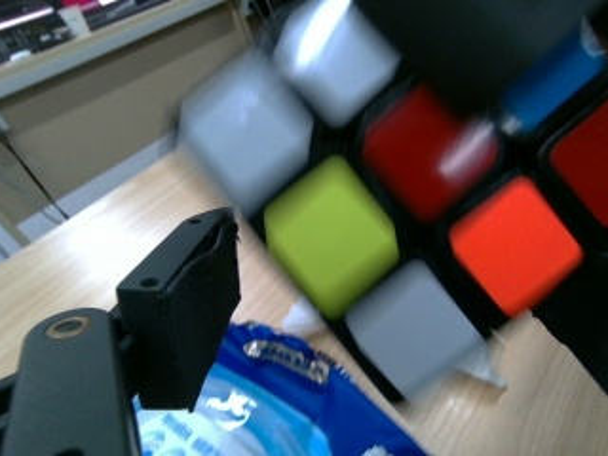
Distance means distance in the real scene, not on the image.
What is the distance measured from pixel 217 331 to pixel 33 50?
5.804 ft

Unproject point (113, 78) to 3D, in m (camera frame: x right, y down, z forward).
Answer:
(-0.645, -0.508, 1.451)

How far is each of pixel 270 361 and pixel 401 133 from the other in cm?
15.7

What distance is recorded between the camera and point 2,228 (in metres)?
1.432

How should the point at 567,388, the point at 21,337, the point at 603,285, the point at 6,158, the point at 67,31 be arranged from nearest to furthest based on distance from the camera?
the point at 603,285 < the point at 567,388 < the point at 21,337 < the point at 6,158 < the point at 67,31

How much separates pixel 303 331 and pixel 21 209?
1449 millimetres

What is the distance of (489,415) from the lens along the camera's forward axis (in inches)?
6.49

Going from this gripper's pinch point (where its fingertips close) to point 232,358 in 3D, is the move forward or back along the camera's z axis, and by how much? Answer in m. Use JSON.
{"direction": "forward", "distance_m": 0.097}

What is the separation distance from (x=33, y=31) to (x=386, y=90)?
1838mm

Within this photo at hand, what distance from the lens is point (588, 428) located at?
0.486 feet

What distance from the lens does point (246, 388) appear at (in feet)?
0.633

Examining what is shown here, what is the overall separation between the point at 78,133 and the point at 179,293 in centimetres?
156.2

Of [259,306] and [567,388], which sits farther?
[259,306]

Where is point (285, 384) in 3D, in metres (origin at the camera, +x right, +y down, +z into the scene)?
(-0.008, 0.073, 0.193)

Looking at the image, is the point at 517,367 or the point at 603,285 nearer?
the point at 603,285

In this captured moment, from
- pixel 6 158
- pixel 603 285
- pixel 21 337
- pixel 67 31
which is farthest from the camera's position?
pixel 67 31

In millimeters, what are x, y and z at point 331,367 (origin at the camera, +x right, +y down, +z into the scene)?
(12, 60, 178)

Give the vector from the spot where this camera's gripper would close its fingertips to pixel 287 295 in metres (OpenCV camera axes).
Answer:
(-0.030, 0.036, 0.150)

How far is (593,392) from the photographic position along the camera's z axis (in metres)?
0.157

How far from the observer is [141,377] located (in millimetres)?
74

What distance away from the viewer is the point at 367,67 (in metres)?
0.072

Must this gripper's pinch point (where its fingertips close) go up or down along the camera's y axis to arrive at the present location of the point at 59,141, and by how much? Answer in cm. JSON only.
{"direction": "up", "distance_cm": 28.6}

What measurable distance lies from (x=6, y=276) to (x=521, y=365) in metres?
0.438

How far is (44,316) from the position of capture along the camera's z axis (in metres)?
0.331

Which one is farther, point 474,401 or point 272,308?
point 272,308

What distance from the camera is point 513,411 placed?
0.163m

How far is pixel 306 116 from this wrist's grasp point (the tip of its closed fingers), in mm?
48
